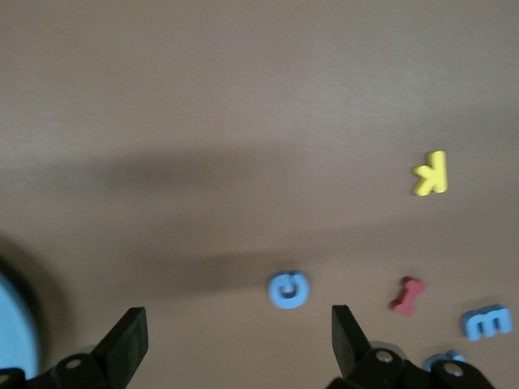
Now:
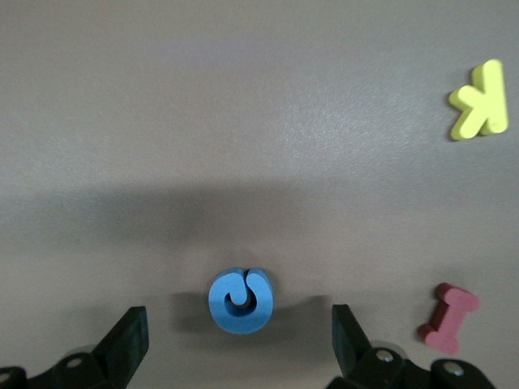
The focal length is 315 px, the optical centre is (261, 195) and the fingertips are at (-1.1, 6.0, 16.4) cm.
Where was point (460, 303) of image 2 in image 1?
[415, 288]
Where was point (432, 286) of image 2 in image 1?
[399, 278]
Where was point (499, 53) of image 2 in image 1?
[444, 145]
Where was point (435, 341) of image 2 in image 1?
[399, 309]
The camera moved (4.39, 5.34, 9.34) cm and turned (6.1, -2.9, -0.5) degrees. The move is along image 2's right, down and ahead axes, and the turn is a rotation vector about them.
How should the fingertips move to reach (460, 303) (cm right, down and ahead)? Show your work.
Same point in image 1: (415, 288)
Lens distortion: small
Corrected for the turn = (415, 288) rotated by (-6.1, 2.9, 0.5) degrees = (441, 330)
Shift in y = 330 - 303 = 27 px
Pixels from centre = 330 - 195 = 135 px
Depth = (focal length × move down - pixels from centre × move ahead) / shift = (315 × 5.34 - 135 × 9.34) / 27 = (1682.1 - 1260.9) / 27 = 421.2 / 27 = 15.6 cm
Right of the camera ≈ 10.0 cm
Down from the camera ≈ 5.4 cm
Offset = (right, down, depth) - fingertips = (10.0, 5.4, 15.6) - (-1.1, 6.0, 16.4) = (11.1, -0.6, -0.8) cm
Would closing now pinch that exact spot? no
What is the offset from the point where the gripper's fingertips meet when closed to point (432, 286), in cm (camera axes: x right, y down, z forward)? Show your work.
Same point in image 1: (399, 278)
Lens distortion: small
Corrected for the turn = (399, 278) rotated by (-6.1, 2.9, 0.5) degrees = (423, 319)
Shift in y = 319 - 286 = 33 px
Pixels from centre = 319 - 195 = 124 px
Depth = (focal length × move down - pixels from centre × move ahead) / shift = (315 × 5.34 - 124 × 9.34) / 33 = (1682.1 - 1158.16) / 33 = 523.94 / 33 = 15.9 cm
Right of the camera = (x - centre x) × depth / focal length = (432 - 261) × 15.9 / 315 = 8.6 cm
Down from the camera = (y - centre y) × depth / focal length = (286 - 195) × 15.9 / 315 = 4.6 cm
Offset = (right, down, depth) - fingertips = (8.6, 4.6, 15.9) - (-1.1, 6.0, 16.4) = (9.7, -1.4, -0.5) cm
Would closing now pinch that exact spot? no
